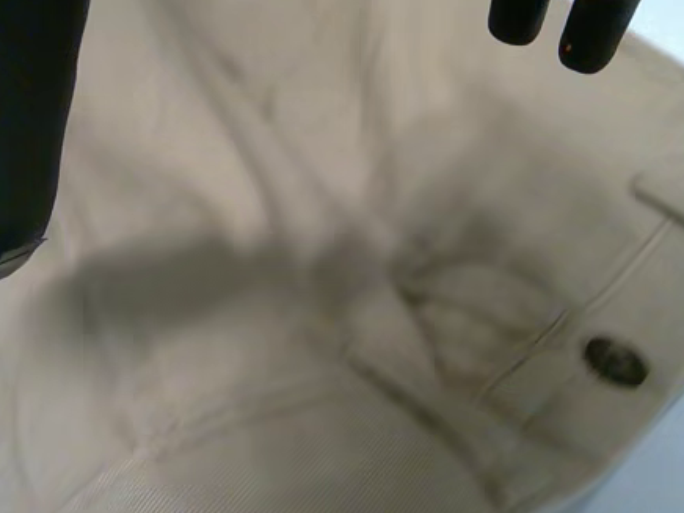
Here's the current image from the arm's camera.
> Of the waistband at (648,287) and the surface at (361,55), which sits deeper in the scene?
surface at (361,55)
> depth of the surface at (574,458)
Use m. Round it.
0.23
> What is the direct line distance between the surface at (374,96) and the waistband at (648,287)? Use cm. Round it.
17
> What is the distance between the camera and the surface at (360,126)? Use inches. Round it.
13
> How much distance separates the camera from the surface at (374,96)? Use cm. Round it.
34
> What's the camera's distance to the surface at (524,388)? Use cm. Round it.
24
